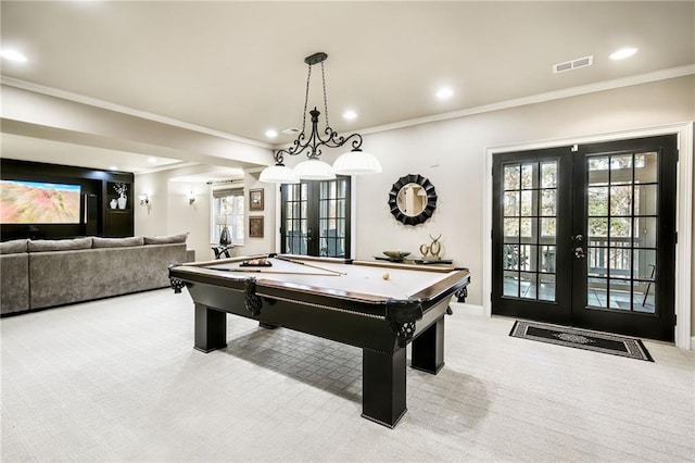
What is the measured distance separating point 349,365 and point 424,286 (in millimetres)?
1045

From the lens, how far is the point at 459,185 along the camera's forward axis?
4.31 metres

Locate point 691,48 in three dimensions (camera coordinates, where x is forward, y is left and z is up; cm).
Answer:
(275, -294, 156)

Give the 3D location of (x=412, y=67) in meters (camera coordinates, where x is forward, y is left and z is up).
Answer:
(3.07, -0.62, 1.56)

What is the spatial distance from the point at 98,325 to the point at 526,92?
5629mm

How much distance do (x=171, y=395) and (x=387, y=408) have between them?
1.51 metres

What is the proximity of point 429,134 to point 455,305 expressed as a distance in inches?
95.2

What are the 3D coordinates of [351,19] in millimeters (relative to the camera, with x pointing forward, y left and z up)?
(2328, -28, 1536)

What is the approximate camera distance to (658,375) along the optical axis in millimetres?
2572

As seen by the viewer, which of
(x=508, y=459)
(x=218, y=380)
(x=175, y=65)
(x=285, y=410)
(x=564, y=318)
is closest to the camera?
(x=508, y=459)

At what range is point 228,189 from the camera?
8.55 meters

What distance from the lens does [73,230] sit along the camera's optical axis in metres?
8.77

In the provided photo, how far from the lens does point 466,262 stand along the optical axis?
4.27 metres

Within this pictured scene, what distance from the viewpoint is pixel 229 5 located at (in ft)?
7.22

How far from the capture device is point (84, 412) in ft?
6.75

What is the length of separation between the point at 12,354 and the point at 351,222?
4078 mm

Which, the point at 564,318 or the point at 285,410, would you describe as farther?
the point at 564,318

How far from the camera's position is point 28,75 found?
3.21 meters

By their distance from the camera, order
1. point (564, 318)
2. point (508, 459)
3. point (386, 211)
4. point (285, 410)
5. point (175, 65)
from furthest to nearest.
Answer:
point (386, 211), point (564, 318), point (175, 65), point (285, 410), point (508, 459)

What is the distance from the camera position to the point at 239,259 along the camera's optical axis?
3.66 m

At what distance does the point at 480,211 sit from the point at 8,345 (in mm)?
5316

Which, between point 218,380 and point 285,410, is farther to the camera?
point 218,380

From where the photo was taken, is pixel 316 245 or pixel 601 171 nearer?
pixel 601 171
